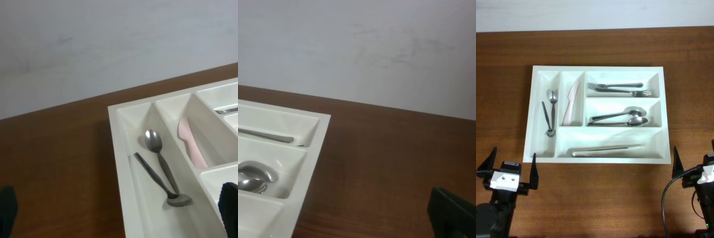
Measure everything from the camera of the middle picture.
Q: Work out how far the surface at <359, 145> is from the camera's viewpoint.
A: 44.1 cm
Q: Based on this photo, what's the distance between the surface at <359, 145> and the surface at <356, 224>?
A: 18.2 cm
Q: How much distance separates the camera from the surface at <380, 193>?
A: 33.8 cm
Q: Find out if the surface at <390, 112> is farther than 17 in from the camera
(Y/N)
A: Y
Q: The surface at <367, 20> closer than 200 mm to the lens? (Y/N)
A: N
